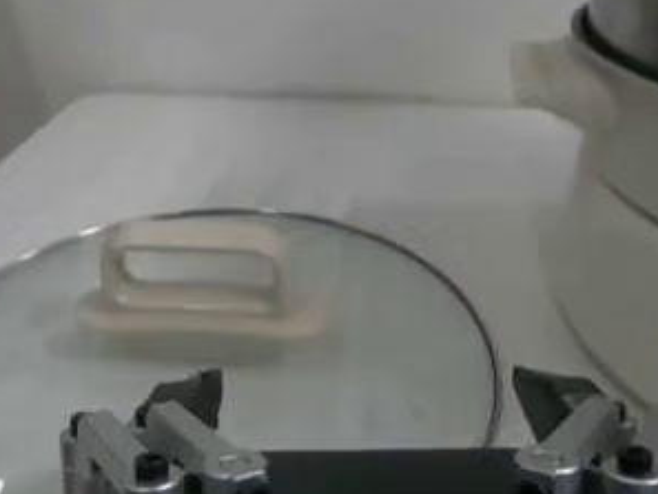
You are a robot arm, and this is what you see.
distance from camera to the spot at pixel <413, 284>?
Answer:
41.9 cm
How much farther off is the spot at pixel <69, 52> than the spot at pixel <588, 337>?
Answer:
33.5 cm
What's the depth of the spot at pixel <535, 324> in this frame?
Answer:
39.1 cm
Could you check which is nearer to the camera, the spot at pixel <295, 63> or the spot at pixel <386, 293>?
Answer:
the spot at pixel <386, 293>
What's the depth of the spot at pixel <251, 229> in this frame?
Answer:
33.6 cm
